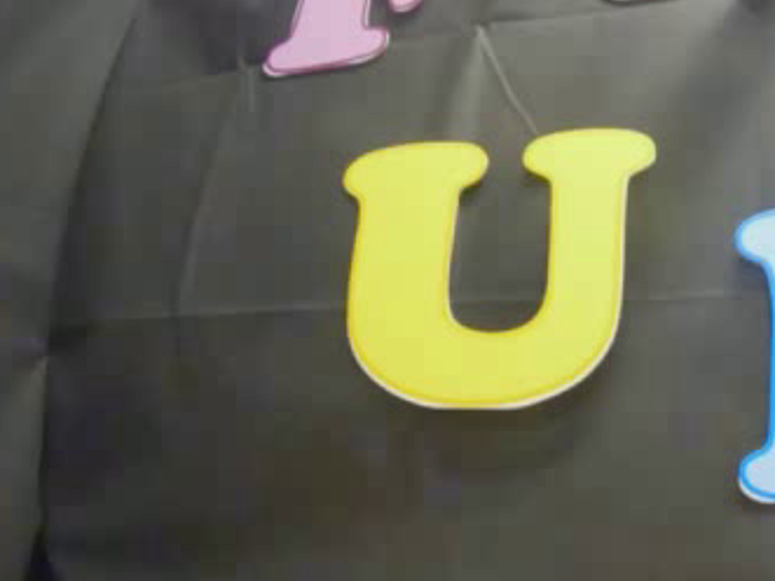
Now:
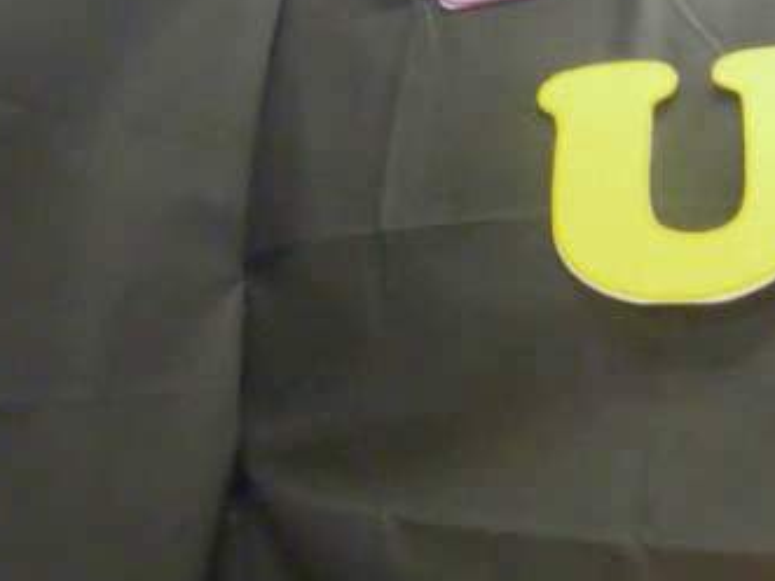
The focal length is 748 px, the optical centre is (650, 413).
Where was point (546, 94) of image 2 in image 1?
[353, 176]
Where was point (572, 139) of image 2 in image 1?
[374, 226]
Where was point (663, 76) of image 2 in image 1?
[474, 159]
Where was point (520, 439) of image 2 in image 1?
[309, 544]
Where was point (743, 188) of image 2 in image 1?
[546, 284]
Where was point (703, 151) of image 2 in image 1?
[508, 242]
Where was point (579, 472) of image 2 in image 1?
out of view
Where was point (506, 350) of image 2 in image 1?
[296, 448]
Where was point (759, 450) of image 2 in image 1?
[553, 564]
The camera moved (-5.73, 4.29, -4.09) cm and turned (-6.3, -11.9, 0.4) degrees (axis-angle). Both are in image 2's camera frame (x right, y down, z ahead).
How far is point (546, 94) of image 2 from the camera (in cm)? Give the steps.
Match in image 1: (353, 176)
Lens distortion: too large to triangulate
Depth by eye ≈ 86.1 cm
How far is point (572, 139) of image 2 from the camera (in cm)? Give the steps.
Match in image 1: (374, 226)
Lens distortion: too large to triangulate
Depth by eye ≈ 85.2 cm
